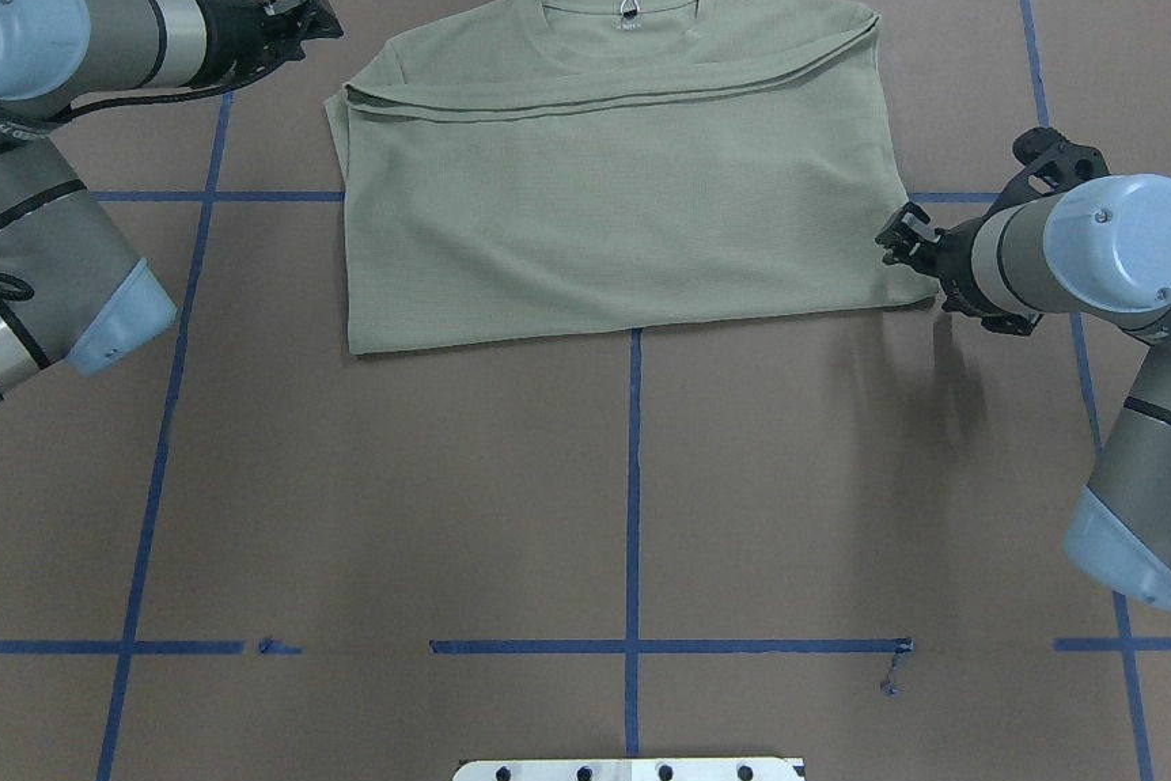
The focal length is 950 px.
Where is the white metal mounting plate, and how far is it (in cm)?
(707, 778), 70.9 cm
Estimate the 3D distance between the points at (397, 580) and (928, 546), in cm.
43.7
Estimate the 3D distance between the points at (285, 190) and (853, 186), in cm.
53.3
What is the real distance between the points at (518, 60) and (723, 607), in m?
0.557
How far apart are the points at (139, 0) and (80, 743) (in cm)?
55.8
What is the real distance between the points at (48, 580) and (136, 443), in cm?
12.3
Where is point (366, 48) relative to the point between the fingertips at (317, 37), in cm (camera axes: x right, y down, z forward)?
0.4, -2.6, 12.7
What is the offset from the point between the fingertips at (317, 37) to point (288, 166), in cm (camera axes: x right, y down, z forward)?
-5.4, 10.1, 7.4
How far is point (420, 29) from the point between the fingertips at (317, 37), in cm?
15.0
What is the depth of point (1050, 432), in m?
0.821
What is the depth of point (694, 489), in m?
0.801
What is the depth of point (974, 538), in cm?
79.2
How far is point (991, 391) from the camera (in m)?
0.832
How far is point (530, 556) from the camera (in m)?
0.783
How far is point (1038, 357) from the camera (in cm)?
85.1
